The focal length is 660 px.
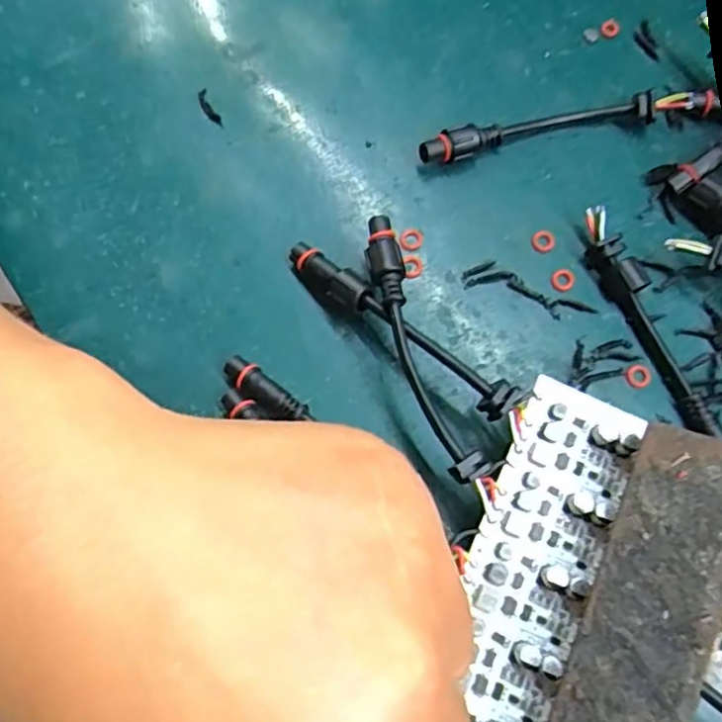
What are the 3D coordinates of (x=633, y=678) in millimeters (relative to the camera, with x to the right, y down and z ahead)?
(71, 83, 172)

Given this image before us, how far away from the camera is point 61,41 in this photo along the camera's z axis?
26.4 cm

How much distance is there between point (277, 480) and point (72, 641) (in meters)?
0.04

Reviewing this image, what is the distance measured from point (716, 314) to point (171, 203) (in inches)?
8.21

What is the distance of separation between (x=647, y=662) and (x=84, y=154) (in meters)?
0.26

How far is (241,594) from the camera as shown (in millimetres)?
110

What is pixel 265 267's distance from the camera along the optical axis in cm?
24.6

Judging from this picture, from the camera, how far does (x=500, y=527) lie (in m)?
0.20

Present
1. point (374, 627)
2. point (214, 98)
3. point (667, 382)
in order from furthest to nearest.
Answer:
point (214, 98) → point (667, 382) → point (374, 627)

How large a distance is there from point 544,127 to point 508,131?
0.01 m

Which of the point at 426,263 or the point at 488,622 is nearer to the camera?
the point at 488,622

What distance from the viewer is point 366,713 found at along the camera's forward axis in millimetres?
102

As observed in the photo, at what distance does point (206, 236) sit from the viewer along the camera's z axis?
0.25m

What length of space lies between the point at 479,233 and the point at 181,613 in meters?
0.18

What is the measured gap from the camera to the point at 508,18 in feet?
0.91

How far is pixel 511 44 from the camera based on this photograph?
10.76 inches

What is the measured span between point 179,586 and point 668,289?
211mm

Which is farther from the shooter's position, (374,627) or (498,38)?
(498,38)

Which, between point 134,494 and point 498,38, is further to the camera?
point 498,38

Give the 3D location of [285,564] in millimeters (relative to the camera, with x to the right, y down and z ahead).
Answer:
(-13, 35, 113)

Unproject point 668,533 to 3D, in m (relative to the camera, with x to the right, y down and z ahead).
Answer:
(0.085, 0.048, 0.182)

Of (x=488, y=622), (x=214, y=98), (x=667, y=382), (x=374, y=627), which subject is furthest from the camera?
(x=214, y=98)

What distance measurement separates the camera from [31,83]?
0.857 ft
